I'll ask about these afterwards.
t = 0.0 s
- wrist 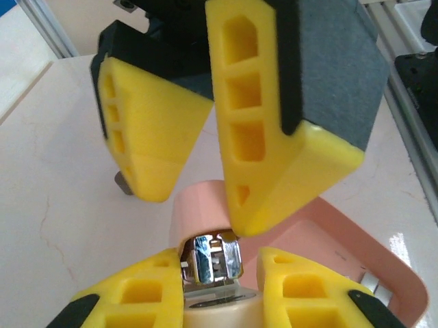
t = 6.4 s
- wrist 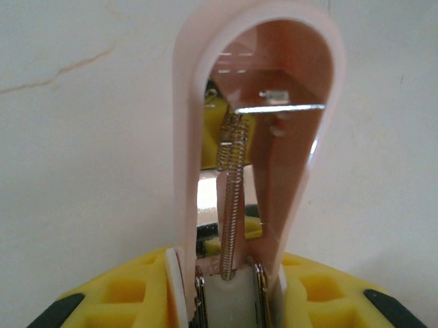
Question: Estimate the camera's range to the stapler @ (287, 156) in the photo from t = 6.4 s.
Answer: 6.1 cm.

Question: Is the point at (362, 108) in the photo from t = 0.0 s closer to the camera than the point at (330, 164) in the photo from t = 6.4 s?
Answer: Yep.

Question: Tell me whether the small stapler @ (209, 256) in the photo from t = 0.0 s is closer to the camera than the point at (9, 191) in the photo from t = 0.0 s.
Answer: Yep.

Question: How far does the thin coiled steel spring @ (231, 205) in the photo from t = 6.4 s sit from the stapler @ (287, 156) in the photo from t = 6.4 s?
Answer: 1.8 cm.

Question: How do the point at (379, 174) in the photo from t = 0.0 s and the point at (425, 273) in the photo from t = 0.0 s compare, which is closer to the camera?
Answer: The point at (425, 273) in the photo from t = 0.0 s.

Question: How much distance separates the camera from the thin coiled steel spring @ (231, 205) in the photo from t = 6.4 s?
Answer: 6.6 cm.

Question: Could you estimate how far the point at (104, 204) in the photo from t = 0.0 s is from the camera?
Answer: 36.5 cm.

